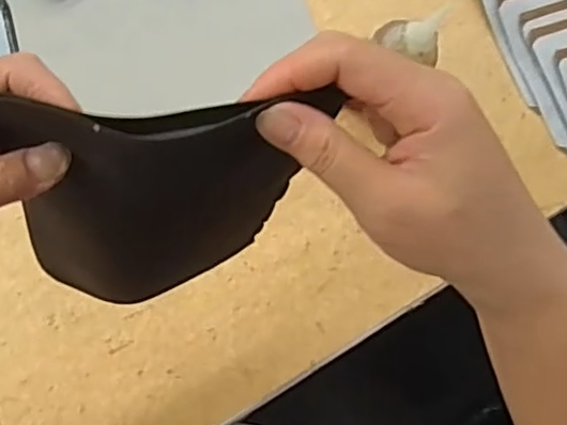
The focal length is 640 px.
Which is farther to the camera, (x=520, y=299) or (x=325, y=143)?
(x=520, y=299)

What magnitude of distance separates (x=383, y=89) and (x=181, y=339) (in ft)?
1.255

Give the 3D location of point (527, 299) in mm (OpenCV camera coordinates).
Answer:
(84, 29, 249)

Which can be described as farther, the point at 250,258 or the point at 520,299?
the point at 250,258

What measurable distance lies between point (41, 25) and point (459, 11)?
0.408m

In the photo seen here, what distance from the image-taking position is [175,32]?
0.576 m

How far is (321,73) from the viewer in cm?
22.4

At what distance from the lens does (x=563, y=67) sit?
0.656 m

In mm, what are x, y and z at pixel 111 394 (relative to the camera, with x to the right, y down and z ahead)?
(-143, 151, 530)

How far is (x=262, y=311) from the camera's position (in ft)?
1.876

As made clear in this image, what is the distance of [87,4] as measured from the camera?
1.883 feet

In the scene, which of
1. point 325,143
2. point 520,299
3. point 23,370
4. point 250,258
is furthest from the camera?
point 250,258

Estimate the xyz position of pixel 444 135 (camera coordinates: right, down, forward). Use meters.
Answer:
(0.052, -0.026, 0.223)

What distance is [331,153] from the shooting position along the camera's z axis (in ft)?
0.744

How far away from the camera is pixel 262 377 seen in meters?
0.559

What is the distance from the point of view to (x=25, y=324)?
1.728 feet

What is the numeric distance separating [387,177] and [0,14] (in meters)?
0.479

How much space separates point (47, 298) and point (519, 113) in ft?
1.536

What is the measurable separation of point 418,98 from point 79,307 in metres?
0.403

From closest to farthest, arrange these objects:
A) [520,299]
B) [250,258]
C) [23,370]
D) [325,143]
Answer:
[325,143] < [520,299] < [23,370] < [250,258]

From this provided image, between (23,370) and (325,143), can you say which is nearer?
(325,143)

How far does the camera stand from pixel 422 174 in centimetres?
22.9

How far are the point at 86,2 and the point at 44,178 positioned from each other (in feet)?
1.325
